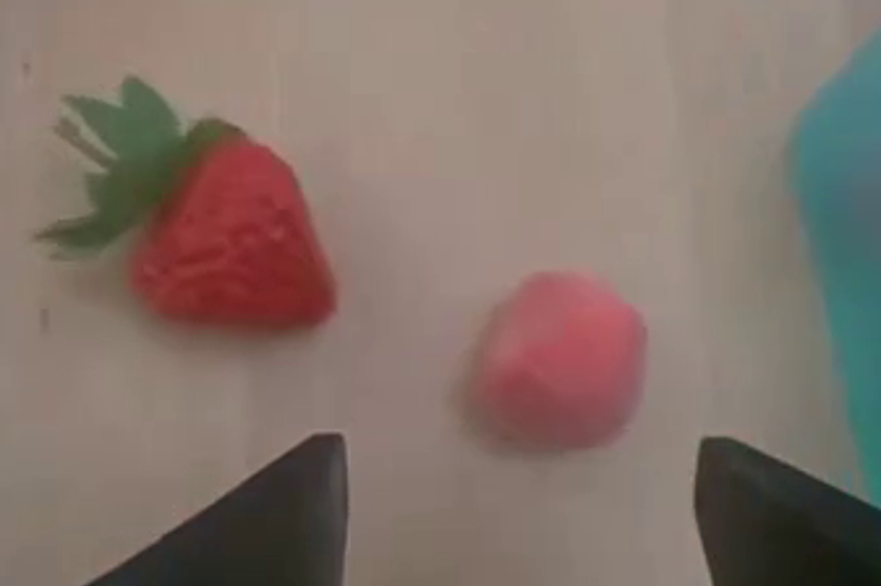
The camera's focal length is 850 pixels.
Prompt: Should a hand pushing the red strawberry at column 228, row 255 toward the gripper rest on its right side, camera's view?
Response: no

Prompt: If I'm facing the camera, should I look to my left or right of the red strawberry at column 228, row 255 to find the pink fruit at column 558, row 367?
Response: left

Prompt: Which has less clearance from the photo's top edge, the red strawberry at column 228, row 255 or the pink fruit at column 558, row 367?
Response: the red strawberry

